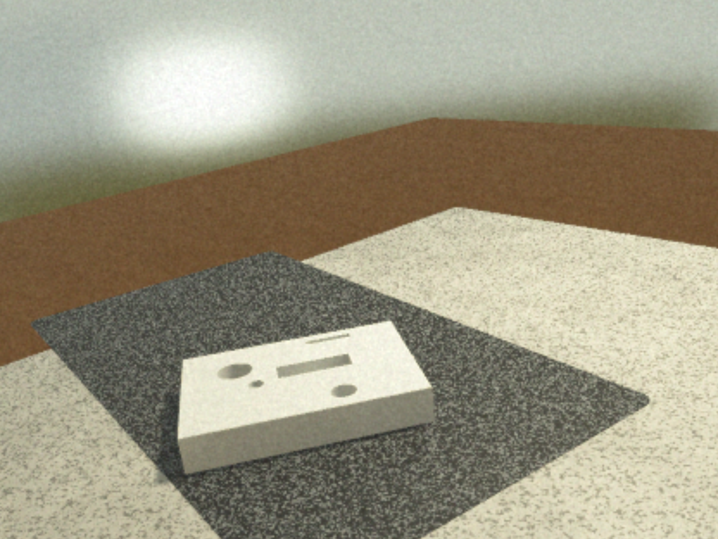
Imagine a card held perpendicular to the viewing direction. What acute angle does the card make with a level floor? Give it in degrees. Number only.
72
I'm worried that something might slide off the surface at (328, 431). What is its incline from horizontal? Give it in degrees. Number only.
90
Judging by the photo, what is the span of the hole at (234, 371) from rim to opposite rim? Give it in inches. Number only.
1.0
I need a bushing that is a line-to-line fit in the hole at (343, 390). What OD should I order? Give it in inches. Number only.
0.7
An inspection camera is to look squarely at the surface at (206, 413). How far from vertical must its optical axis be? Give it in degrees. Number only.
0
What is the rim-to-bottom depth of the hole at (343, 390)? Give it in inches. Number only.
0.3
